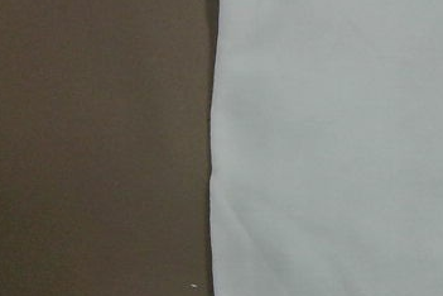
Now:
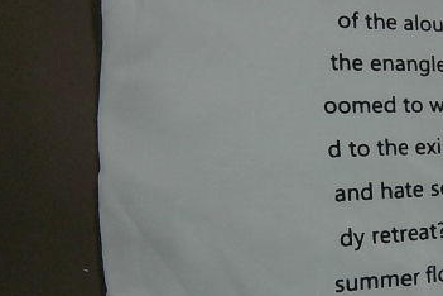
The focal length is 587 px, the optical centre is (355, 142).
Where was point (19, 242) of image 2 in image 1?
[127, 251]
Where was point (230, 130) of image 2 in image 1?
[355, 131]
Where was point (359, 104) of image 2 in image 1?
out of view
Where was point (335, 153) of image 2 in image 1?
out of view
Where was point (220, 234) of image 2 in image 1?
[342, 249]
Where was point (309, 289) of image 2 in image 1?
out of view
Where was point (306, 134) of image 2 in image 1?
[438, 138]
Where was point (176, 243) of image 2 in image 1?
[294, 258]
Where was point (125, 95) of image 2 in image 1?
[243, 89]
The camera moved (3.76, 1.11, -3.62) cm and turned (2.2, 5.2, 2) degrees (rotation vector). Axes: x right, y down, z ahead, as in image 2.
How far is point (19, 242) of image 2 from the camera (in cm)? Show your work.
In image 1: (127, 251)
Lens distortion: small
Corrected for the turn = (127, 251) rotated by (-2.2, -5.2, -2) degrees = (66, 289)
Shift in x = 66 - 19 = 47 px
Pixels from centre = 66 - 355 = -289 px
Depth = (focal length × move right - pixels from centre × move ahead) / shift = (587 × 3.76 - (-289) × (-3.62)) / 47 = (2207.12 - 1046.18) / 47 = 1160.94 / 47 = 24.7 cm
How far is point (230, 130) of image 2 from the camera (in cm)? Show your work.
In image 1: (355, 131)
Lens distortion: small
Corrected for the turn = (355, 131) rotated by (-2.2, -5.2, -2) degrees = (302, 154)
Shift in x = 302 - 230 = 72 px
Pixels from centre = 302 - 355 = -53 px
Depth = (focal length × move right - pixels from centre × move ahead) / shift = (587 × 3.76 - (-53) × (-3.62)) / 72 = (2207.12 - 191.86) / 72 = 2015.26 / 72 = 28.0 cm
